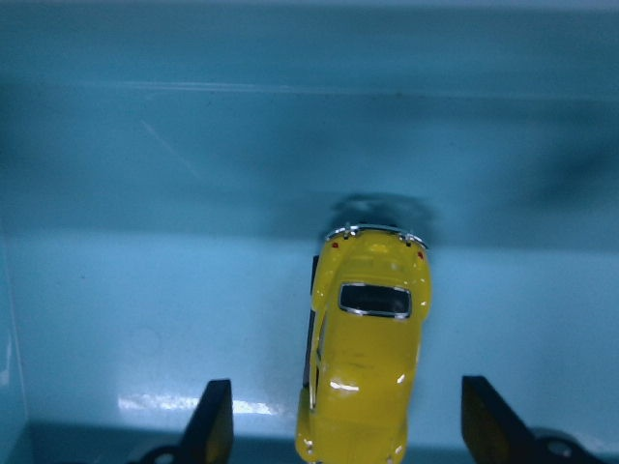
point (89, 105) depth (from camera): 18.2 cm.
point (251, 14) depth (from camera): 17.2 cm.
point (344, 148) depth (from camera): 17.9 cm.
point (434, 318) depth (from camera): 19.3 cm.
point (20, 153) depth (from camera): 18.8 cm.
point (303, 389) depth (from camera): 19.7 cm.
